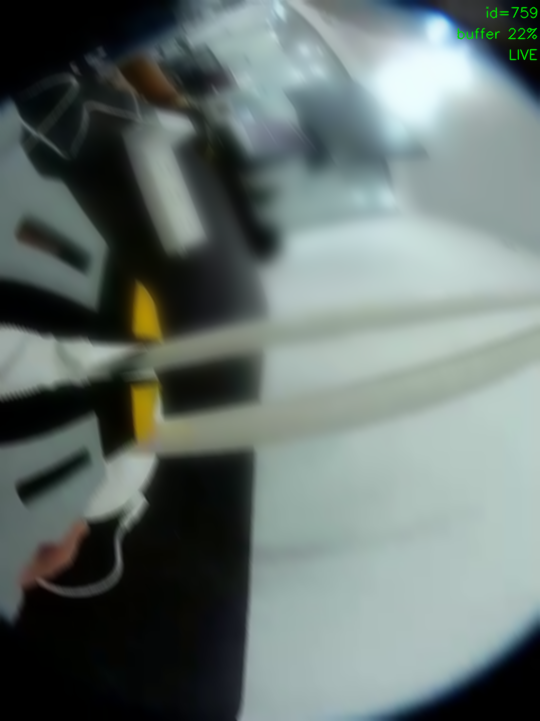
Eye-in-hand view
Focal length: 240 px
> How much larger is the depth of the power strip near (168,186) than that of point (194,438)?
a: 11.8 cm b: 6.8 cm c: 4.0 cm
a
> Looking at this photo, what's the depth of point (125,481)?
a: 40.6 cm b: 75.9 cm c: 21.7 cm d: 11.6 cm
d
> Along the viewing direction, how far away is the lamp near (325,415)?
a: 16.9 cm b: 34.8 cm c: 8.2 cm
c
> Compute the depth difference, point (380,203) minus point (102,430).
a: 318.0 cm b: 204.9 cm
b
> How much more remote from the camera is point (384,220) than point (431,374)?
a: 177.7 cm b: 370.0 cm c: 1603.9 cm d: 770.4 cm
a
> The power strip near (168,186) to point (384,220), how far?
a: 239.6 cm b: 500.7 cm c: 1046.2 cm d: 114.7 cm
a
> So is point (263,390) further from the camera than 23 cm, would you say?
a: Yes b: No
a
